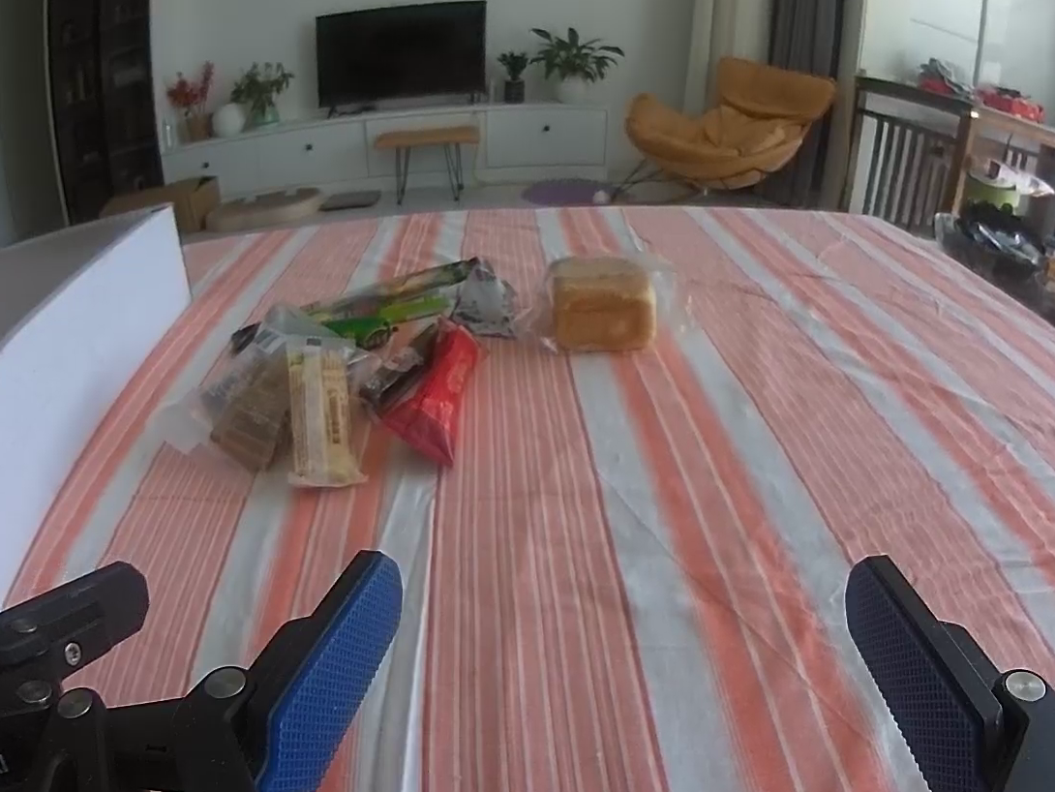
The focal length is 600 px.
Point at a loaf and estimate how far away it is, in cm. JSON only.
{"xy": [601, 295], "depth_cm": 39.5}
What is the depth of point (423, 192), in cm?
260.8
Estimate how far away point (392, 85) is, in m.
2.527
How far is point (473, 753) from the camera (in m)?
0.177
